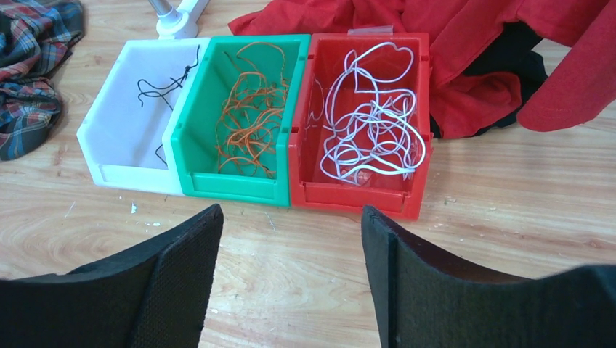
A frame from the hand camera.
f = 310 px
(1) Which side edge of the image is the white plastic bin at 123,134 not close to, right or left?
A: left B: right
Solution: B
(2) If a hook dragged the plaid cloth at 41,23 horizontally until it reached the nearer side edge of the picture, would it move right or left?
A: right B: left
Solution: B
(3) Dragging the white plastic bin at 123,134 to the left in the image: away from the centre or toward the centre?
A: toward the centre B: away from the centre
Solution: B
